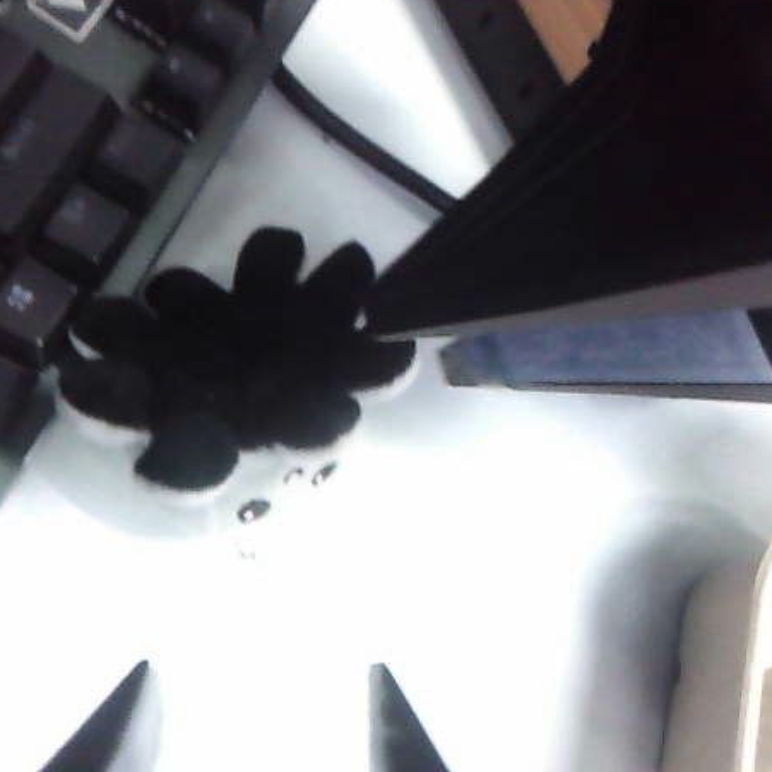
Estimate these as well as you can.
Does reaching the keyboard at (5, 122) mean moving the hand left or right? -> I'm going with left.
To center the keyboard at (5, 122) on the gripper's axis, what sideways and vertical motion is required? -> It's 7.0 centimeters left and 4.0 centimeters up.
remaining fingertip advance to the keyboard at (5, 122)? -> 12.3 centimeters along the approach axis.
